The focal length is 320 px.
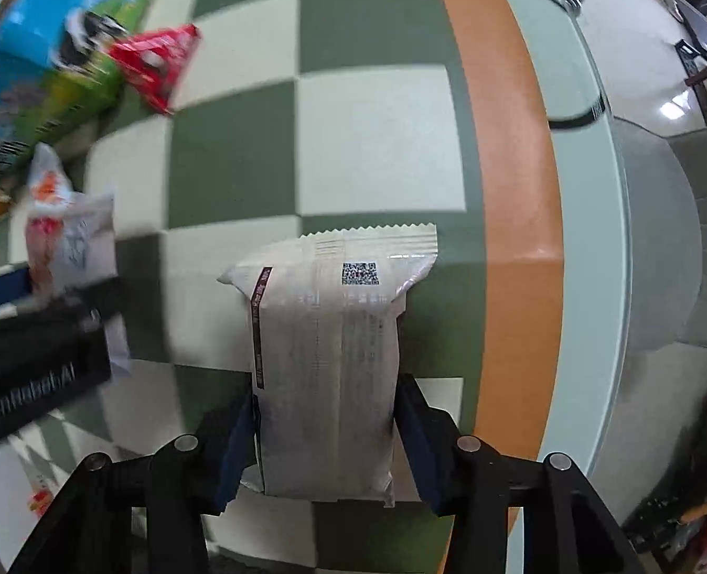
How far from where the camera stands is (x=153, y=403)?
0.162 metres

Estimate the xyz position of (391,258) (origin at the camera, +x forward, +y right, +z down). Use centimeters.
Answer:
(10.4, 1.2, -0.9)

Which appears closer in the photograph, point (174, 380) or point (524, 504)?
point (524, 504)

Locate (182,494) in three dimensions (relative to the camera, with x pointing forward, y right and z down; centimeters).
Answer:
(4.9, -3.4, 4.2)

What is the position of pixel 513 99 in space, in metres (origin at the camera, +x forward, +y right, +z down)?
(0.123, 0.078, -0.090)

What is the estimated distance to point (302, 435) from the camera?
3.79 inches

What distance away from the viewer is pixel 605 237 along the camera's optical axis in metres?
0.126

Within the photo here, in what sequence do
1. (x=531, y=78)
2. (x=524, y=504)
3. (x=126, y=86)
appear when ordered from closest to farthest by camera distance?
(x=524, y=504) → (x=531, y=78) → (x=126, y=86)

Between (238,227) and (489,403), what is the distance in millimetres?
145

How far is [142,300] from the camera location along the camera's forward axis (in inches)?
6.03

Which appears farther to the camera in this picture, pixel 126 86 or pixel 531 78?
pixel 126 86

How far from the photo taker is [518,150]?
0.413ft

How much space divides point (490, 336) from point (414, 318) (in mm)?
36

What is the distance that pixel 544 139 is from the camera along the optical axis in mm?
124

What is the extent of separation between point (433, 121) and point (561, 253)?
0.084 m

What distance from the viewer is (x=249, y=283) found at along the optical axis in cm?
9.5

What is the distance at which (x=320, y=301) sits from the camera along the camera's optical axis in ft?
0.306

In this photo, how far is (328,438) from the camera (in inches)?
3.81

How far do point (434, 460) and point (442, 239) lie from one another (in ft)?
0.303

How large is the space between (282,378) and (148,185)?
0.134 m

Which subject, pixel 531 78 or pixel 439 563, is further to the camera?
pixel 439 563

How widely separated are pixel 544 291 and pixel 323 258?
10.3 centimetres

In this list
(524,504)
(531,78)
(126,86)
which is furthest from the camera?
(126,86)
